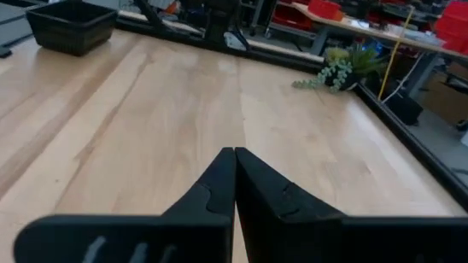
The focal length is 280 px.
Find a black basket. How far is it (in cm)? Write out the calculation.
Location: (71, 32)
Edges: (26, 14), (109, 37)
Size in the image = √((109 − 26)² + (37 − 14)²) = 86 px
Real size ≈ 15.4 cm
Depth = focal length × real size ÷ size in the image = 280 × 15.4 ÷ 86 = 50.1 cm
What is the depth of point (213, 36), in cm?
68.9
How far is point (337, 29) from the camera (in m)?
2.332
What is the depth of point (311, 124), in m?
0.478
